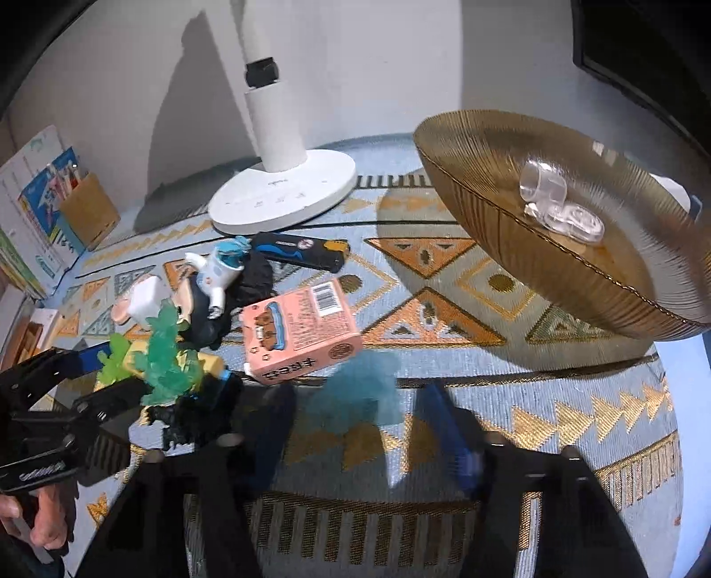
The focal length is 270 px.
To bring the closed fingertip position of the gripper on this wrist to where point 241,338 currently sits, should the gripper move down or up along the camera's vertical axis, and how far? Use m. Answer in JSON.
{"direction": "up", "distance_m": 0.023}

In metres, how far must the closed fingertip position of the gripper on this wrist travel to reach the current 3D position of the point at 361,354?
0.019

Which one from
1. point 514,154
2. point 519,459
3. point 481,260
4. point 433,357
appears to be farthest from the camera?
point 514,154

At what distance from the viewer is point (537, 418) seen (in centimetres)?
10.6

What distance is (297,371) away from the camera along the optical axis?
0.131m

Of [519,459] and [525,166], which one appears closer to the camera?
[519,459]

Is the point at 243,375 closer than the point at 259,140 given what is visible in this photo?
Yes

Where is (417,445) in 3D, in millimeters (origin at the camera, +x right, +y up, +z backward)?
(26, -58, -110)

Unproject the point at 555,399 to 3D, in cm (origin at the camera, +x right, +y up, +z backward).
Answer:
(10.2, -4.3, -10.9)

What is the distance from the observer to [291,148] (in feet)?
0.795

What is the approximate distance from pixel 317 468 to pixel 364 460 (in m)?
0.022

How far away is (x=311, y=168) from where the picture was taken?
0.816 feet

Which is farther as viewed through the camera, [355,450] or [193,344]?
[193,344]

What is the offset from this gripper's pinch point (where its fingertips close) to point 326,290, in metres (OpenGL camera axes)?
(-0.018, 0.050, -0.013)

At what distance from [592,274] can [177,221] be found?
14.87 inches

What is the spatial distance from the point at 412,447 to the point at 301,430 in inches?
2.05

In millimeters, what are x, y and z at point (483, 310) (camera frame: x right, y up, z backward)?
(72, 3, -148)

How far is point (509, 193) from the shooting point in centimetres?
21.1

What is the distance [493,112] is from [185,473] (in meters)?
0.335

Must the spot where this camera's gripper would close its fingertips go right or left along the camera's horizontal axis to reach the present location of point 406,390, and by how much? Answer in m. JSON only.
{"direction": "right", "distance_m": 0.022}

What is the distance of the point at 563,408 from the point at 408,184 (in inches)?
8.86

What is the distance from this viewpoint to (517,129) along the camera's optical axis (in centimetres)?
19.8

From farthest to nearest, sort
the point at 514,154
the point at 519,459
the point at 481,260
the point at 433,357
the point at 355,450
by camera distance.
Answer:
the point at 514,154 → the point at 481,260 → the point at 433,357 → the point at 355,450 → the point at 519,459

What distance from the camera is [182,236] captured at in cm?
24.3

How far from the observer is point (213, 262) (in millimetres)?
130

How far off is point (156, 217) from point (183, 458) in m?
0.380

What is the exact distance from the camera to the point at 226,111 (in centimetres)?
25.5
